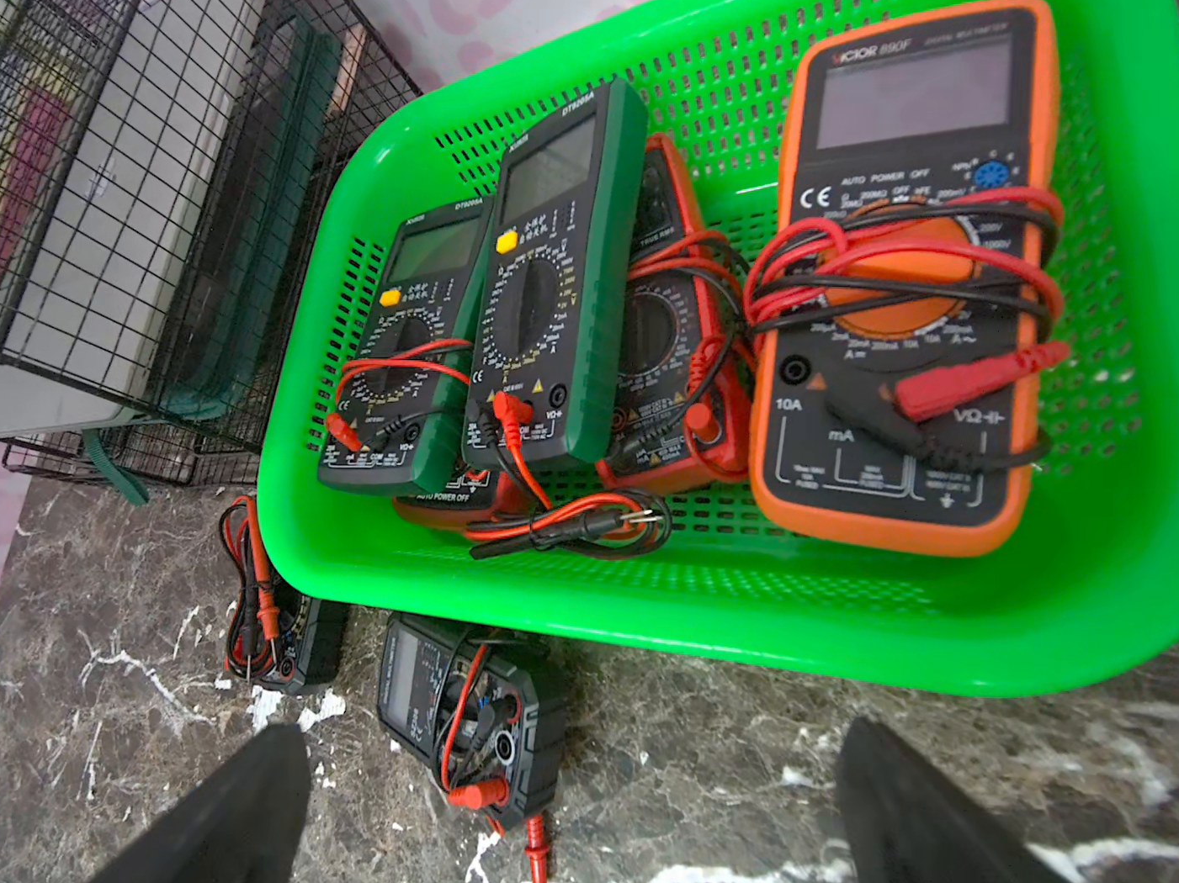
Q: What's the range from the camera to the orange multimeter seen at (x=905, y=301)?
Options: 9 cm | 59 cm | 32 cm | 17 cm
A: 17 cm
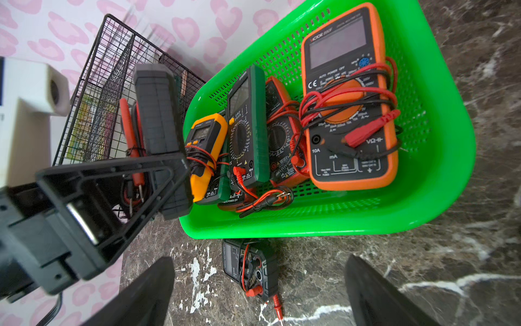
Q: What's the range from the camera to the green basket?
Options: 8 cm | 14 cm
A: 14 cm
